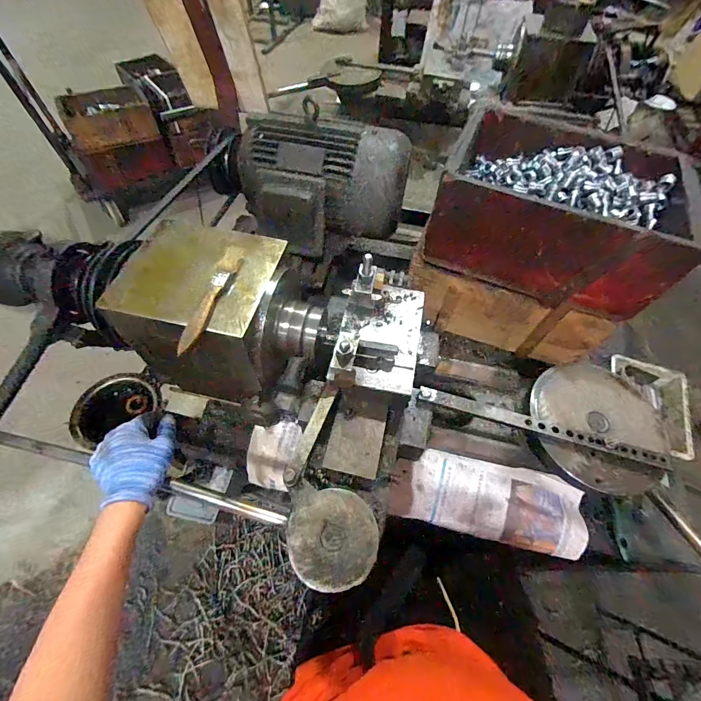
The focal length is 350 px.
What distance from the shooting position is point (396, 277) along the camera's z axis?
58.1 cm

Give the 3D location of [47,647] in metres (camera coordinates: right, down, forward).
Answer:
(-0.247, 0.242, 0.286)

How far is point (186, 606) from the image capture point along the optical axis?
1045 millimetres

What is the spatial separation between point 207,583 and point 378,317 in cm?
105.9

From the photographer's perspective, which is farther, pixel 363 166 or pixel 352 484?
pixel 363 166

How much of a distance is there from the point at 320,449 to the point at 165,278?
0.287 meters

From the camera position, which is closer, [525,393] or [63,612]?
[63,612]

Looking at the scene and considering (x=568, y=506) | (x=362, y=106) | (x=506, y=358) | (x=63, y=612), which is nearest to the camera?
(x=63, y=612)

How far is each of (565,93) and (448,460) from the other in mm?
1065

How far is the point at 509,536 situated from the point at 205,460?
516 mm

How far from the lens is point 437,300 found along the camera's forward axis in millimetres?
662

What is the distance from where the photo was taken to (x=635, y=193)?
1.755ft

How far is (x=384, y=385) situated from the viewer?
1.496 feet

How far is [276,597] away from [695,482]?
1.608m

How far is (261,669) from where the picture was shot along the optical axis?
973 millimetres

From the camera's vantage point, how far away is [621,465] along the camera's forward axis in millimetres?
479

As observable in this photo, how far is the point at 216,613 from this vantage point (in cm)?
104.0

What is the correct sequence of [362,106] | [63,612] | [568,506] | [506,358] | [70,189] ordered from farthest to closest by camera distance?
[70,189] → [362,106] → [506,358] → [568,506] → [63,612]

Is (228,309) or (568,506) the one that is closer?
(228,309)

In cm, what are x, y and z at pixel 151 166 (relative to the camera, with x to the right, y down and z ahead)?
(-108.5, -100.2, 191.0)

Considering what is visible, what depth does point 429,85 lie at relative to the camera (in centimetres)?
97.8

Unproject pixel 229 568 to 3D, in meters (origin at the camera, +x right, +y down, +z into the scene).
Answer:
(-0.373, 0.673, 1.081)

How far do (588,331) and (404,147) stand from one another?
2.787 ft
